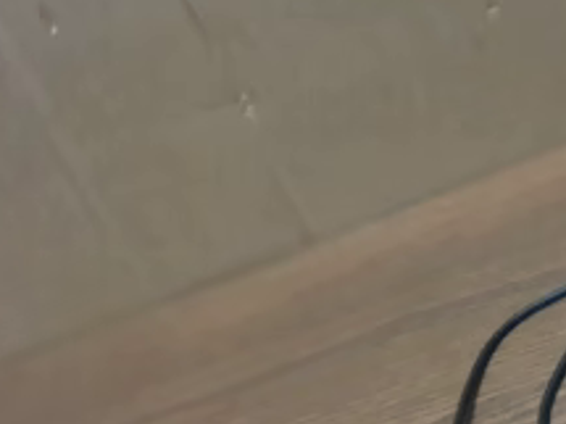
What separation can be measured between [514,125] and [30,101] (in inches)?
14.03

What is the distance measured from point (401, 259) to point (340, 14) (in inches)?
6.93

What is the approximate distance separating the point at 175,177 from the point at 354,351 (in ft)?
0.774

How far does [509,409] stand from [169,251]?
0.374 metres

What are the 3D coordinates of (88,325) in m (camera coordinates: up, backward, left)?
(-0.093, -0.748, 0.154)

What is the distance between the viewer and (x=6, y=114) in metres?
0.683

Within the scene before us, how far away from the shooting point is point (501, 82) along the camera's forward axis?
0.594m

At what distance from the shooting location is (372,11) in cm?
59.3

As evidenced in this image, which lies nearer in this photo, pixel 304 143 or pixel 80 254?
pixel 304 143

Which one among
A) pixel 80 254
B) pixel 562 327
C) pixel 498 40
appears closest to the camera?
pixel 562 327

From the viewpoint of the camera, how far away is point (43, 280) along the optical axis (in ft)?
2.423

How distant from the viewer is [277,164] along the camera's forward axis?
2.150 ft

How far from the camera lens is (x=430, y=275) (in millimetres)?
538

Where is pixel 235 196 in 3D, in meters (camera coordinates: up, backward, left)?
(0.012, -0.674, 0.033)

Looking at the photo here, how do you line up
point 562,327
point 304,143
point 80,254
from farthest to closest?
point 80,254, point 304,143, point 562,327

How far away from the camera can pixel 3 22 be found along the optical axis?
2.137 feet

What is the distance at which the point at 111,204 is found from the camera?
69.7 centimetres

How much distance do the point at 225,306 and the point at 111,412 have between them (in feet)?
0.350

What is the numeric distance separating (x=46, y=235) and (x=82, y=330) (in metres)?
0.085

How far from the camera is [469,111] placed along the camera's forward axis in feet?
1.993

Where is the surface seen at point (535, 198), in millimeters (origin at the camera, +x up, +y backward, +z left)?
(9, -557, -170)

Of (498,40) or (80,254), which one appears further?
(80,254)
